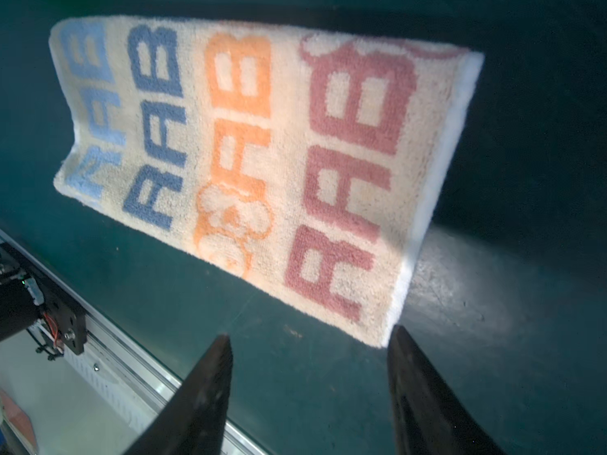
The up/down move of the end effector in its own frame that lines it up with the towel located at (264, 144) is 5 centimetres up.
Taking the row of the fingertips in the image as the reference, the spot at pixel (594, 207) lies above it.
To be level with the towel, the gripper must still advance 7 centimetres.
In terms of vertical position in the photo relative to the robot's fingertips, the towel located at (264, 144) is further up.
